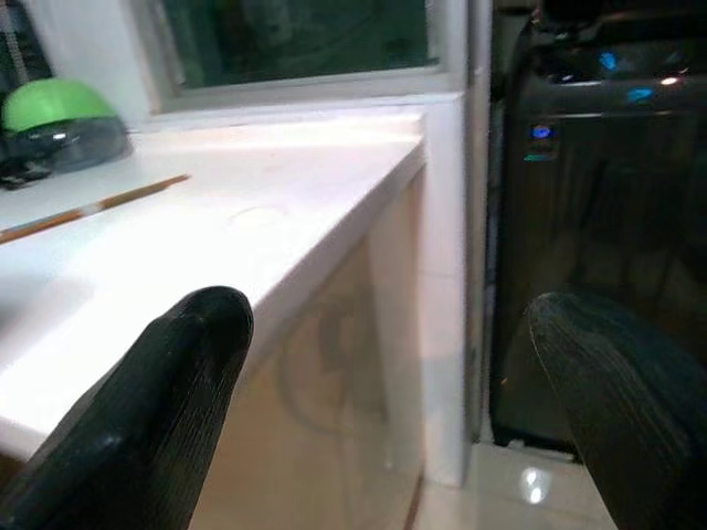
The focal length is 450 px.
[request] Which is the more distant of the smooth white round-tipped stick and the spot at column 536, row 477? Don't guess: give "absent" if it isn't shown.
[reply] absent
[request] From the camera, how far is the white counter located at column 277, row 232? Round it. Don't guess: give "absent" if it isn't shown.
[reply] 41 centimeters
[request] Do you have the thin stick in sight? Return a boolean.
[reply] True
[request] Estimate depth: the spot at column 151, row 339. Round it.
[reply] 8 centimeters
